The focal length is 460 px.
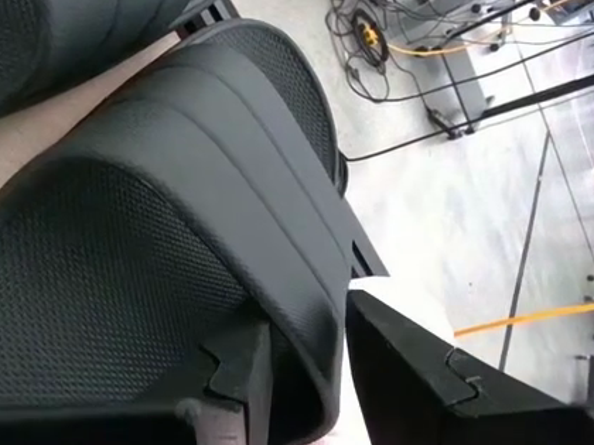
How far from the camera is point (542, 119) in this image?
4.370m

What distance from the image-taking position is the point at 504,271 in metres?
2.977

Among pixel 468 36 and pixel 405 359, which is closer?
pixel 405 359

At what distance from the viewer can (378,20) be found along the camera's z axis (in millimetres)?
2301

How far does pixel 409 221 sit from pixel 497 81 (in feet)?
5.393

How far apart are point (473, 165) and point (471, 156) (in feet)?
0.207

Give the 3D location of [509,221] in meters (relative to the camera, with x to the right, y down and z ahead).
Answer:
(1.442, -0.008, 3.211)

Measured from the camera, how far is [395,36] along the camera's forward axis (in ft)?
7.909

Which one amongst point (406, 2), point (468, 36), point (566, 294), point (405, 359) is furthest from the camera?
point (566, 294)

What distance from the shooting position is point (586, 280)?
4.403m

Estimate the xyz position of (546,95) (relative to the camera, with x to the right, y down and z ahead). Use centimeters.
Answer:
(137.6, -70.4, 262.0)

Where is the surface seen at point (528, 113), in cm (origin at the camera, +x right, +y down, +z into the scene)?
(196.8, -92.9, 404.0)

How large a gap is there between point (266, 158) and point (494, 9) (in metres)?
3.016

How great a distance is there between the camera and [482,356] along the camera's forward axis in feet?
8.166

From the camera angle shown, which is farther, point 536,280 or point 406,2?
point 536,280

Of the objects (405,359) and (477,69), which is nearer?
(405,359)

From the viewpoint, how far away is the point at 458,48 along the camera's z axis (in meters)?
2.720

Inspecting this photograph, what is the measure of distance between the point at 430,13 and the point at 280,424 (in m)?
2.628

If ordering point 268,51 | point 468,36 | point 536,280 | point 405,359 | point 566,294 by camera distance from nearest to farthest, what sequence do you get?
point 405,359 < point 268,51 < point 468,36 < point 536,280 < point 566,294

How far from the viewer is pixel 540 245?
11.779 ft

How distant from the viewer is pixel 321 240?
0.115m

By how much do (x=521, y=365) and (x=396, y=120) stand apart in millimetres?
1730

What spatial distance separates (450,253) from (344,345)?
8.144 ft
